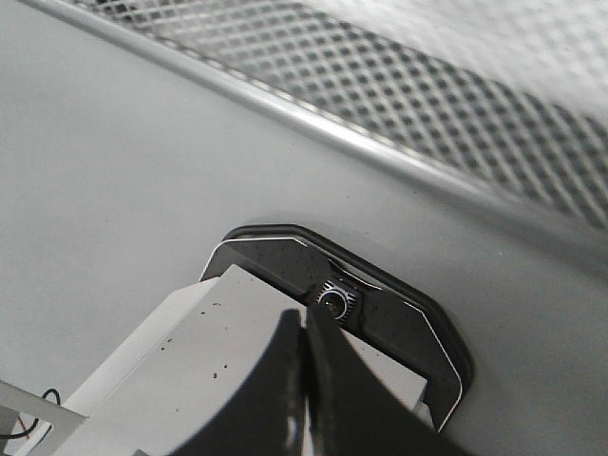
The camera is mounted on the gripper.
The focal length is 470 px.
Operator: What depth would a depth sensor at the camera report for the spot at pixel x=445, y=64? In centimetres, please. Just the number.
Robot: 21.7
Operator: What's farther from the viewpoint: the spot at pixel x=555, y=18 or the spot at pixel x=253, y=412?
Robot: spot at pixel x=555, y=18
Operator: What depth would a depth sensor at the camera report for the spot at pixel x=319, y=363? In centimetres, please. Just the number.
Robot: 8.6
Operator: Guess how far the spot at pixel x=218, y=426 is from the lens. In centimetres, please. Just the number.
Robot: 6.8
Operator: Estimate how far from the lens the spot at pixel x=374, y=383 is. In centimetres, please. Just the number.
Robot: 7.9
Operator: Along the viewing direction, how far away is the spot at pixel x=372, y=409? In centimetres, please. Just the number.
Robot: 7.0
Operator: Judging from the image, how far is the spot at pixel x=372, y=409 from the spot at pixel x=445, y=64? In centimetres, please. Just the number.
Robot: 18.5
